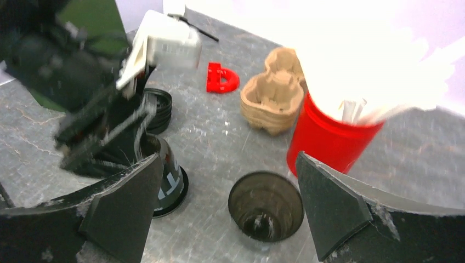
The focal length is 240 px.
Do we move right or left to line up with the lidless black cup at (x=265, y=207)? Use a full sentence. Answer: For alignment with the lidless black cup at (x=265, y=207), the direction of travel is right.
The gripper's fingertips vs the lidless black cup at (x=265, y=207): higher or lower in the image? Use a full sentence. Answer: The gripper's fingertips are higher in the image.
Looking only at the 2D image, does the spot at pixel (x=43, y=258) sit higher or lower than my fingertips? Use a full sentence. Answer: In the 2D image, the spot at pixel (x=43, y=258) appears lower than the fingertips.
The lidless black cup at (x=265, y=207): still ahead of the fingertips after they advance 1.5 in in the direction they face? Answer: yes
